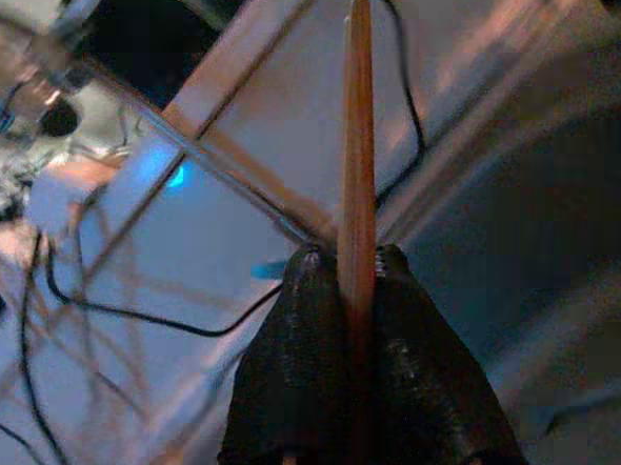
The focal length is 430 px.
Which is the more faraway one, the chopstick at (355, 144) or point (592, 349)? Point (592, 349)
Point (368, 199) to the chopstick at (355, 144), how far in m? 0.014m
Quick one: depth of point (593, 73) in m? 0.303m
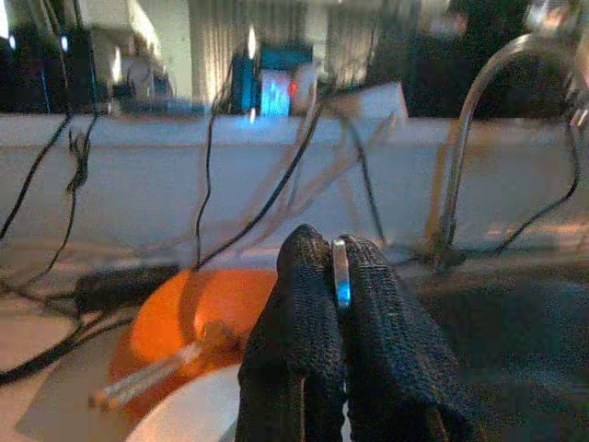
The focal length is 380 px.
Which is the more faraway one, the thin metal utensil at (340, 273) or point (208, 333)? Point (208, 333)
Point (130, 63) to the thin metal utensil at (340, 273), how far in m? 0.534m
Quick one: depth of point (372, 353) in m? 0.062m
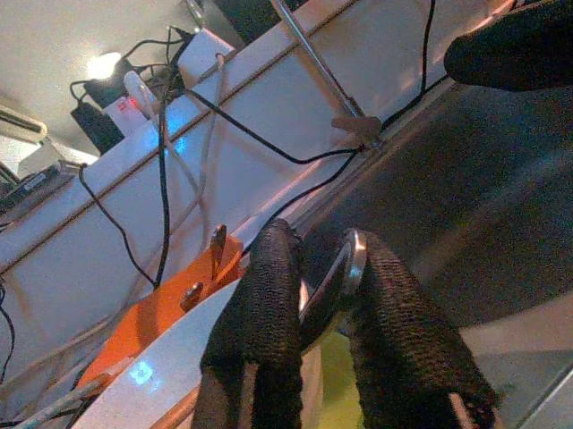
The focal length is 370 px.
Which is the more faraway one, point (207, 217) or the metal spoon at (337, 277)? Point (207, 217)
The metal spoon at (337, 277) to point (460, 69), how far in m? 0.110m
Quick one: depth of point (327, 84) in m? 0.525m
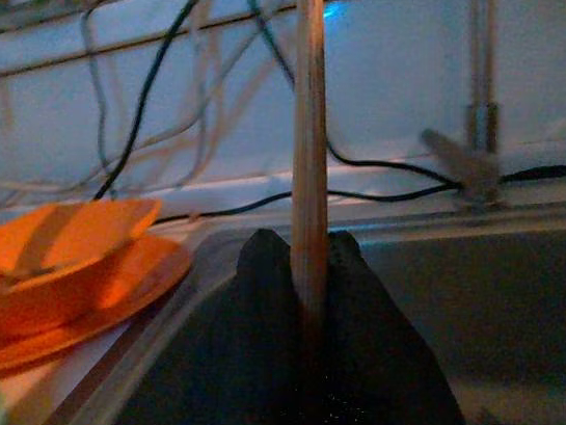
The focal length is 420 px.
Which is the more faraway one, point (485, 151) or the wooden chopstick at (308, 183)? Point (485, 151)
Point (485, 151) to the wooden chopstick at (308, 183), how far in m? 0.321m
Quick one: depth of point (95, 290) in m? 0.288m
